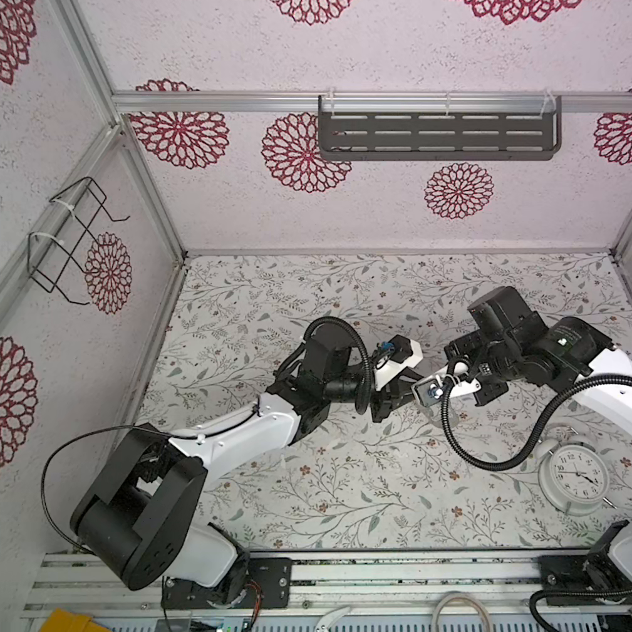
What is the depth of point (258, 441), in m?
0.565
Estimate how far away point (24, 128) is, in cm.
74.1
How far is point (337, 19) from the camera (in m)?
0.839
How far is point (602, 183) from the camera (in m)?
1.131
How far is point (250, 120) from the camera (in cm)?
99.6
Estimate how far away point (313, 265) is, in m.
1.215
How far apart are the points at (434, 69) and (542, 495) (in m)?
0.830
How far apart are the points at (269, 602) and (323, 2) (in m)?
1.010
